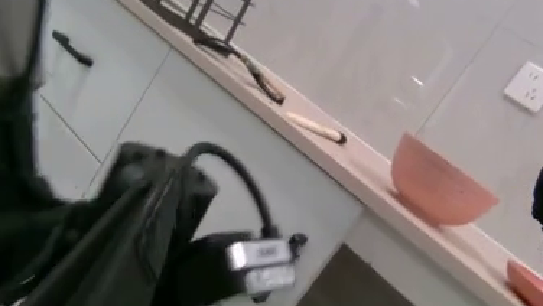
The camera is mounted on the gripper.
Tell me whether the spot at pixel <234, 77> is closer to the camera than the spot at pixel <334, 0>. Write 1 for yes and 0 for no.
1
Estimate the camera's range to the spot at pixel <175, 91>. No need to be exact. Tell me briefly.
Approximately 72 centimeters.
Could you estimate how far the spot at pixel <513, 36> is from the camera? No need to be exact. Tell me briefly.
That's 100 centimeters.
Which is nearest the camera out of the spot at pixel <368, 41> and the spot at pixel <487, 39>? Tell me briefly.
The spot at pixel <487, 39> is the nearer one.
